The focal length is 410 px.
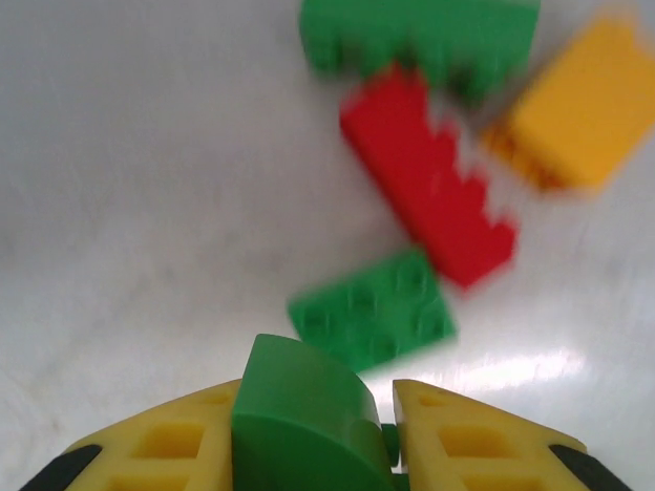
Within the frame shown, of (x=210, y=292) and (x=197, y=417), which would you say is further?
(x=210, y=292)

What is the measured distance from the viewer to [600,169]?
0.112m

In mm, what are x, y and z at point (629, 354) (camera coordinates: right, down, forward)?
(108, 39, 147)

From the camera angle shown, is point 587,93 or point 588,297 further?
point 588,297

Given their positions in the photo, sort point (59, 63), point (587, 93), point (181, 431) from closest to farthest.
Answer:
1. point (181, 431)
2. point (587, 93)
3. point (59, 63)

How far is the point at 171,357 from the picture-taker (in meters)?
0.154

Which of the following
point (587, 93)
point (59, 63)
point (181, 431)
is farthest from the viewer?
point (59, 63)

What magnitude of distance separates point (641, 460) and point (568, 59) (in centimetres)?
14.3

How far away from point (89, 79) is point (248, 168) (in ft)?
0.216

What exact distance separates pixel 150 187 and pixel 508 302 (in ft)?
0.444

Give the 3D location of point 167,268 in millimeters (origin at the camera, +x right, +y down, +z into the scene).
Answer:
(-59, 8, 151)

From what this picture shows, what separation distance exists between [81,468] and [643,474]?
18.5 centimetres

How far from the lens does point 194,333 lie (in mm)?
153

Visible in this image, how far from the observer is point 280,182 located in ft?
0.481

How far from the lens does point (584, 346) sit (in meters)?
0.148

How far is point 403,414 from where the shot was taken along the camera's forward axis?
2.88 inches

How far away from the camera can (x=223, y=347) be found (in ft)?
0.501

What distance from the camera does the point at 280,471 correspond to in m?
0.066

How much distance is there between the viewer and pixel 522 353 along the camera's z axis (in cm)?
14.9

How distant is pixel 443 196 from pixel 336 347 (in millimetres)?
56

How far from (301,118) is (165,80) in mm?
51

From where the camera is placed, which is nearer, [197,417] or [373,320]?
[197,417]

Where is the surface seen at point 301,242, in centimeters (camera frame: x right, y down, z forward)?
(-0.9, -0.1, 14.8)
